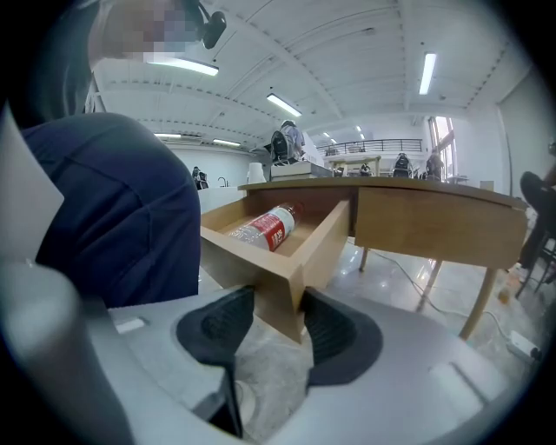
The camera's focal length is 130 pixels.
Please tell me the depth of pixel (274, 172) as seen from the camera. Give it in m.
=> approx. 0.5 m
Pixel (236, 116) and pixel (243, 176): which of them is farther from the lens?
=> pixel (243, 176)
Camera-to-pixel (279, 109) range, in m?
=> approx. 3.2 m
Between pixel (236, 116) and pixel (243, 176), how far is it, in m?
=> approx. 2.9 m
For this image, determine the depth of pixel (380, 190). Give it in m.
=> approx. 0.2 m
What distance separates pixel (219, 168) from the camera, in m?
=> approx. 5.2 m
